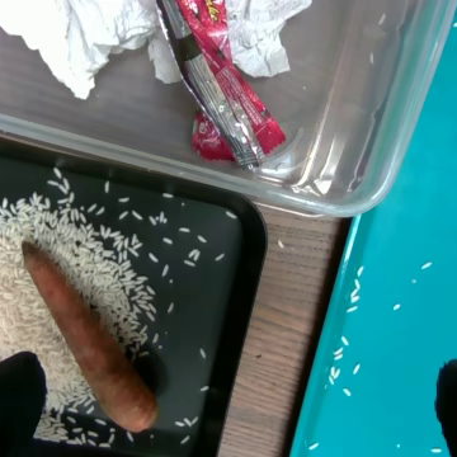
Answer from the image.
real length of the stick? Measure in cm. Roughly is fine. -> At its longest, the stick measures roughly 12 cm.
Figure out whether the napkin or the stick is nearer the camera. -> Weighing the stick against the napkin for camera distance, the nearer is the napkin.
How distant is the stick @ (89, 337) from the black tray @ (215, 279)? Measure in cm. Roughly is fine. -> As the crow flies, the black tray to the stick is 8 cm.
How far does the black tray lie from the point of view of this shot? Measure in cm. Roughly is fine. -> Seen from the camera, the black tray lies at a depth of 25 cm.
